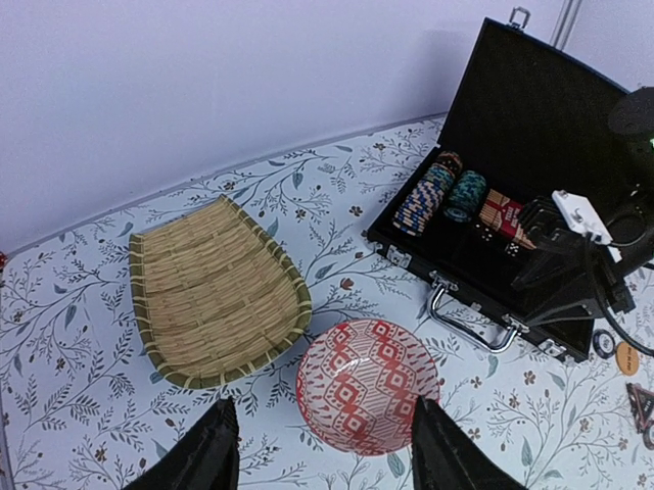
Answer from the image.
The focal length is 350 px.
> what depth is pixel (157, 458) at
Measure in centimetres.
about 25.2 cm
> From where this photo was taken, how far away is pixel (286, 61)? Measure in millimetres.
about 412 mm
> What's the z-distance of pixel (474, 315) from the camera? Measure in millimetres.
about 360 mm
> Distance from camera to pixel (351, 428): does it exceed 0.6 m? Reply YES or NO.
NO
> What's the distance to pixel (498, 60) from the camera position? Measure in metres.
about 0.386 m
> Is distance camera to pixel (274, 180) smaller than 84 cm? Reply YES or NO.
YES
